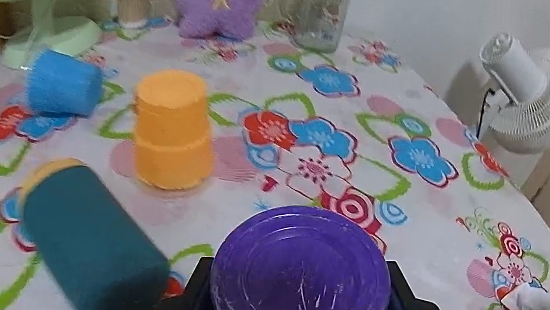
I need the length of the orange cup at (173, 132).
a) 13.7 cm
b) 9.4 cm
b)
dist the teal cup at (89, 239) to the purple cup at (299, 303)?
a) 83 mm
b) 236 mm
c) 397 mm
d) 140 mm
d)
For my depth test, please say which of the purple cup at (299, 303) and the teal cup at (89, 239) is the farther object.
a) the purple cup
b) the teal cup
b)
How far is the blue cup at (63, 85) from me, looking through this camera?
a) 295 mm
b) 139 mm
a)
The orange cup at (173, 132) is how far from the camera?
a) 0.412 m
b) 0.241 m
b)
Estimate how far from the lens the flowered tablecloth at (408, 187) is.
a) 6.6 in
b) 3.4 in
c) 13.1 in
c)
